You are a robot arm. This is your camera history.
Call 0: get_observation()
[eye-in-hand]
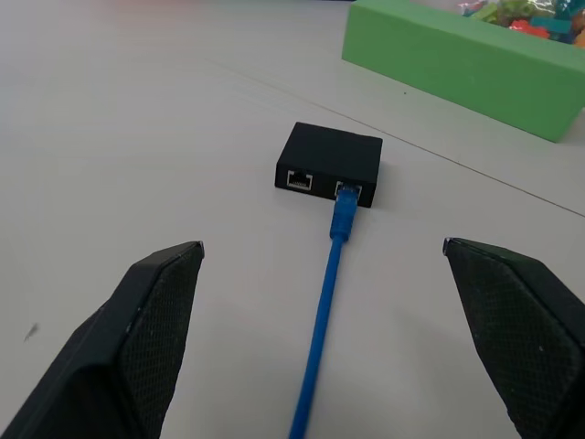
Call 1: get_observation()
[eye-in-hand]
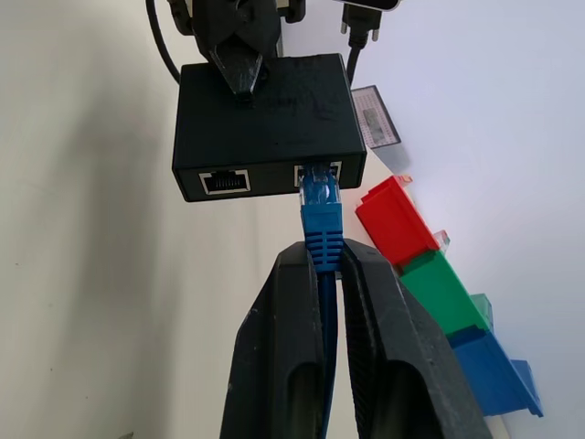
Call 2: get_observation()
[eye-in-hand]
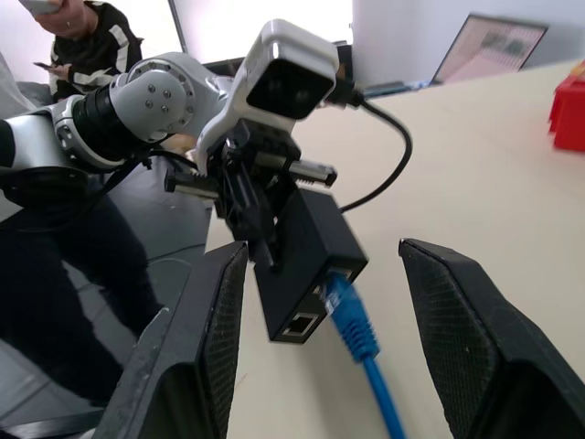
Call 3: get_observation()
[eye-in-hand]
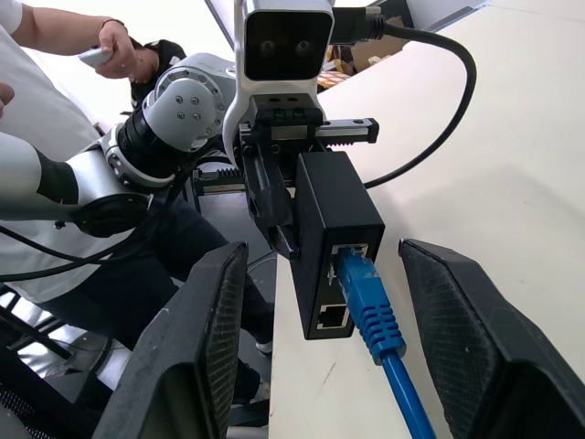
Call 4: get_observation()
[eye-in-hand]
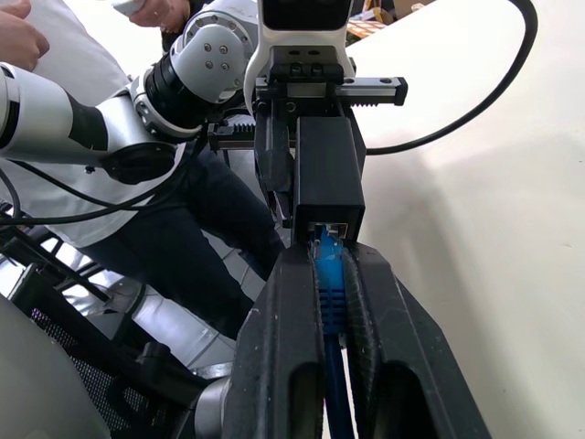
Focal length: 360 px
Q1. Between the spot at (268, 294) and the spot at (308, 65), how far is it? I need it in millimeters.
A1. 134 mm

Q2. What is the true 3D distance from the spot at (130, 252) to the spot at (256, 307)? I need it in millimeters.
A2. 739 mm

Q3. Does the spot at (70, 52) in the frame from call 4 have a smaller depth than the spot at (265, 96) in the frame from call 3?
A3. No

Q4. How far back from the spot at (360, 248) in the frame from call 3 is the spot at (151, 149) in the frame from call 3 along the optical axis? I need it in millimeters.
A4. 164 mm

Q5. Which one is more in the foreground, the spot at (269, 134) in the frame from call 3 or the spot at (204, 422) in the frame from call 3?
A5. The spot at (204, 422) in the frame from call 3

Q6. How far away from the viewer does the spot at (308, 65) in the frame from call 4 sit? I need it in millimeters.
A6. 172 mm

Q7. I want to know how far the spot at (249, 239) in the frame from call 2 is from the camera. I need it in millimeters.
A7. 178 mm

